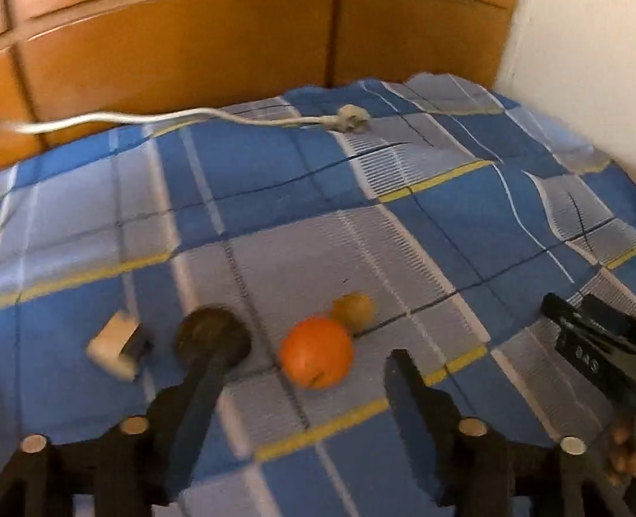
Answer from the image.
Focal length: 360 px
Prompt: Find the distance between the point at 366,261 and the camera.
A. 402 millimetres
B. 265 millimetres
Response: B.

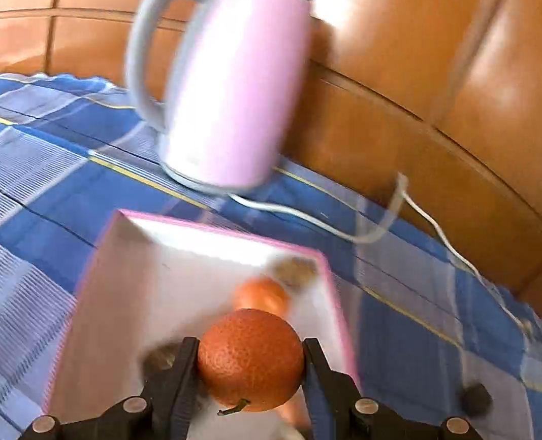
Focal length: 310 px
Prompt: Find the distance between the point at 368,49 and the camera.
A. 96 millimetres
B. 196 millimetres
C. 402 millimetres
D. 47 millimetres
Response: C.

